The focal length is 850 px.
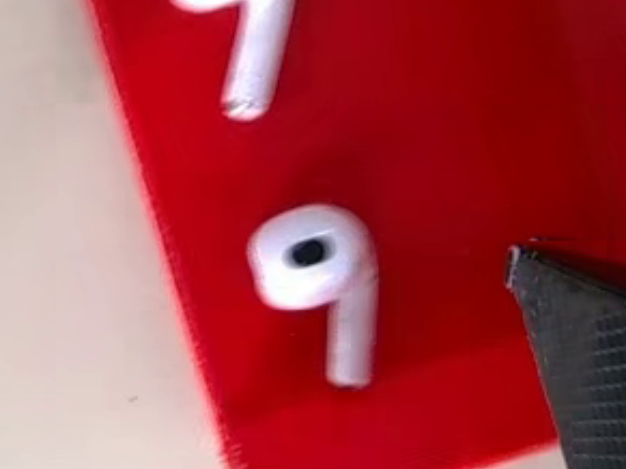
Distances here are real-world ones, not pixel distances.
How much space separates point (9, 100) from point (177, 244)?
0.037m

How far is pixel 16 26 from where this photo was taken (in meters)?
0.137

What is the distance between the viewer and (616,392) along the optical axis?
8.5 cm

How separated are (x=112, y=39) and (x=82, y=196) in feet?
0.089

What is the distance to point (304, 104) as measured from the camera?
0.143 m

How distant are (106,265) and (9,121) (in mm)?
29

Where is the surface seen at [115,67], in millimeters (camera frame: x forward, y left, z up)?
(139, 33, 28)

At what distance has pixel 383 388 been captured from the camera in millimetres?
143

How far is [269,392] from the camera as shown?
0.475 feet

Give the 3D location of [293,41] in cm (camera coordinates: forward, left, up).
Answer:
(14.2, 0.3, 3.2)

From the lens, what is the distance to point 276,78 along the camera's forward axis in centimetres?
14.2

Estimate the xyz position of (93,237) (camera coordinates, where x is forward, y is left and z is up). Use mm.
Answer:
(139, 37, -1)

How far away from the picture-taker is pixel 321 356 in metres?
0.144

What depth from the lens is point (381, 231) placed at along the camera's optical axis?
5.69 inches

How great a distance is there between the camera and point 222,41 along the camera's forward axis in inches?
5.56
